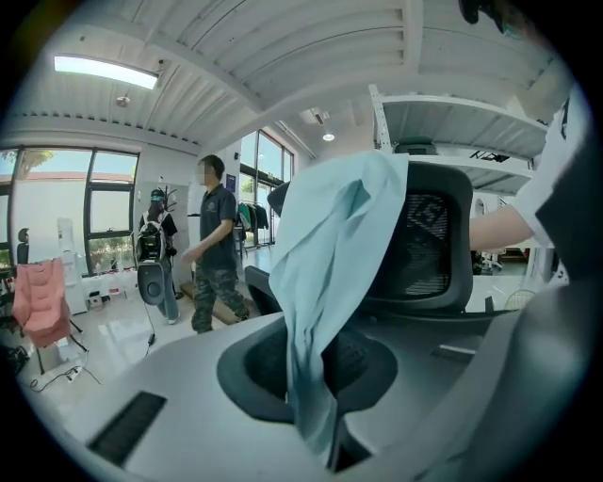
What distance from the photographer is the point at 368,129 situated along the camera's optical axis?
532.2 centimetres

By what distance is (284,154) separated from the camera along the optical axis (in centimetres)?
581.7

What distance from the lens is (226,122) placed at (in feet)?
6.168

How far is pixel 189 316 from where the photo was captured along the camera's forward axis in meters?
1.425

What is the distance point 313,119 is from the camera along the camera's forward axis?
4799 millimetres

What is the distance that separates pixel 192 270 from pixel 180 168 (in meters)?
2.032

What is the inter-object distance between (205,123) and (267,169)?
324.1 centimetres

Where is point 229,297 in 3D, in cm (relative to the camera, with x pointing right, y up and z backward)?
(-56.5, -47.7, -101.9)

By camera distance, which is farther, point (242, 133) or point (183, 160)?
point (183, 160)

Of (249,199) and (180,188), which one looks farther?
(249,199)

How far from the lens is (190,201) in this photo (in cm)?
231.5

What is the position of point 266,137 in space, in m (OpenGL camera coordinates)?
(-1.309, 3.881, -4.739)

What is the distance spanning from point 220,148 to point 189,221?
1.504m

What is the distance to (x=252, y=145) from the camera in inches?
164.64

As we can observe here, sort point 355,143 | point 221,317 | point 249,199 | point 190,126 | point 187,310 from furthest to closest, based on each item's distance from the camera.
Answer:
point 355,143, point 249,199, point 190,126, point 187,310, point 221,317

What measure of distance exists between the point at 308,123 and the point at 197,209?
564.1 cm

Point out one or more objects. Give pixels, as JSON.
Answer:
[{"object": "garment", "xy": [338, 264]}, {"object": "backrest", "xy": [430, 246]}]

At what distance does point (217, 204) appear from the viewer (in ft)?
2.882
